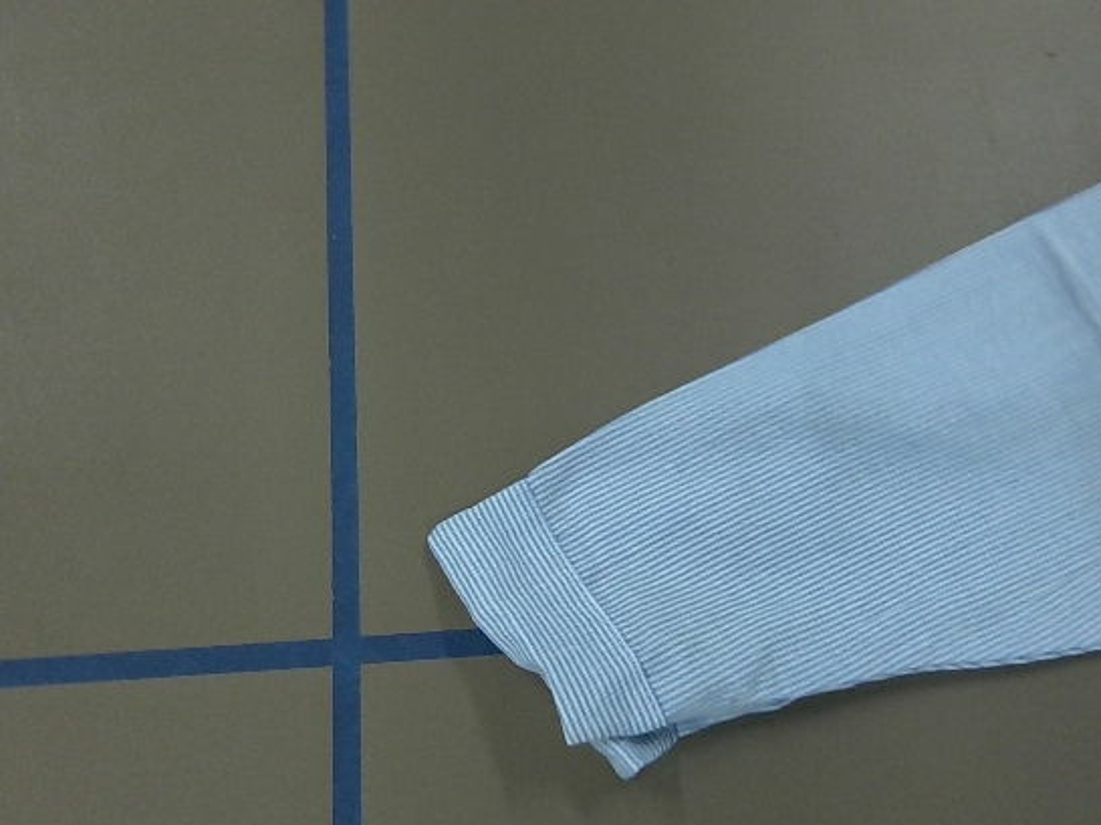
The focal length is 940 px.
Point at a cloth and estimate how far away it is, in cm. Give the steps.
Pixel: (981, 468)
Endpoints: (827, 319), (987, 667)
Apparent span = sqrt((987 - 827)**2 + (667 - 319)**2) = 383 px
Physical span ~ 14.9 cm
Distance from the camera = focal length * physical span / apparent span = 940 * 14.9 / 383 = 36.6 cm
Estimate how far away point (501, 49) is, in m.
0.402
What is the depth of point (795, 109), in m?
0.404
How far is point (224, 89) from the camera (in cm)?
38.9
